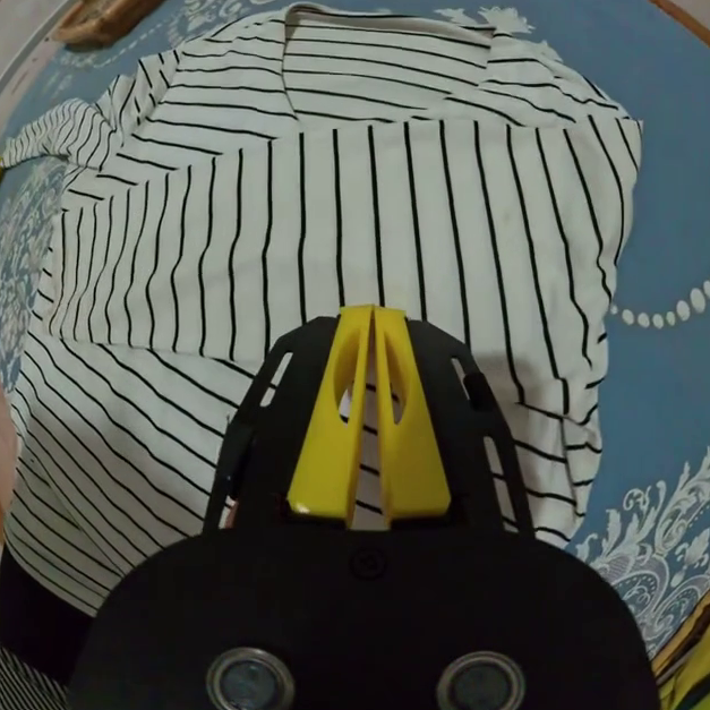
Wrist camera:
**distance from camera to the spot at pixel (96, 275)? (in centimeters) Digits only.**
29.3

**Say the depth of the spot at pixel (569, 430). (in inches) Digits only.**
8.4

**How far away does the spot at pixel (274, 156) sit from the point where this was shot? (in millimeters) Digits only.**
257

